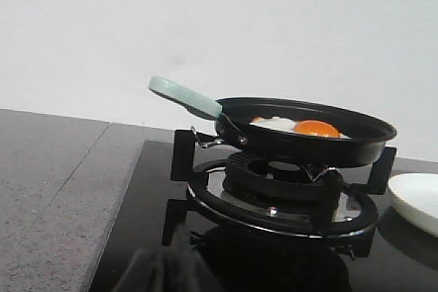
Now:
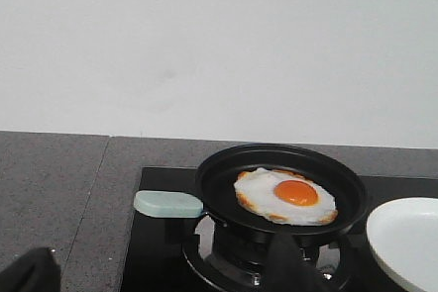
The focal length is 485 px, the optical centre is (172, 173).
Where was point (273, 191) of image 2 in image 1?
[293, 129]
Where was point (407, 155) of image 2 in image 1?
[415, 163]
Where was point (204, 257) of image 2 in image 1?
[214, 194]
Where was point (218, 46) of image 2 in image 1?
[230, 33]
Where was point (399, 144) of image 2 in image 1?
[406, 154]
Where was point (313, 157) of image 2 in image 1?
[331, 111]
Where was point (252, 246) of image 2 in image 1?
[269, 176]
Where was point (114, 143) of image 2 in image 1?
[115, 126]
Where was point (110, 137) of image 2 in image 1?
[110, 122]
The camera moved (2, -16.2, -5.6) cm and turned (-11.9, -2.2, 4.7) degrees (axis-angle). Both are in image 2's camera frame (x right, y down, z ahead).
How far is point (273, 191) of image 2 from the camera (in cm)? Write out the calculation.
Match in image 1: (293, 129)
Lens distortion: small
Corrected for the turn = (293, 129) rotated by (11.9, 2.2, -4.7) degrees = (310, 12)
Parallax in y = 12 - 191 = -179 px
Pixels from centre = 12 - 173 = -161 px
Depth = (focal length * move down - pixels from centre * move ahead) / parallax = (485 * (-16.2) - (-161) * (-5.6)) / (-179) = (-7857 - 901.6) / (-179) = -8758.6 / (-179) = 48.9 cm
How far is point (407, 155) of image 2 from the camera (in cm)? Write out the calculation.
Match in image 1: (415, 163)
Lens distortion: small
Corrected for the turn = (415, 163) rotated by (11.9, 2.2, -4.7) degrees = (441, 37)
Parallax in y = 37 - 155 = -118 px
Pixels from centre = 37 - 173 = -136 px
Depth = (focal length * move down - pixels from centre * move ahead) / parallax = (485 * (-16.2) - (-136) * (-5.6)) / (-118) = (-7857 - 761.6) / (-118) = -8618.6 / (-118) = 73.0 cm
